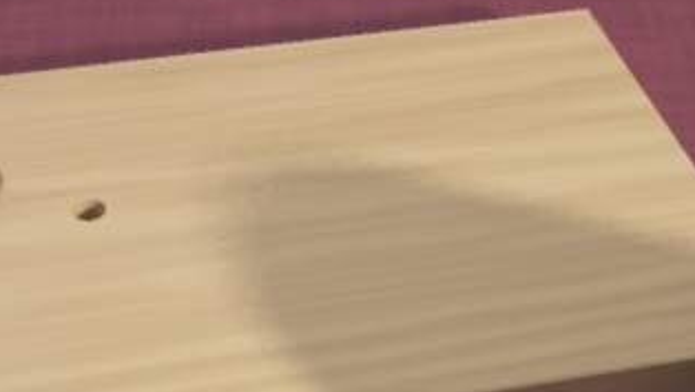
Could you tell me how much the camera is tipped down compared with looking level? 40 deg
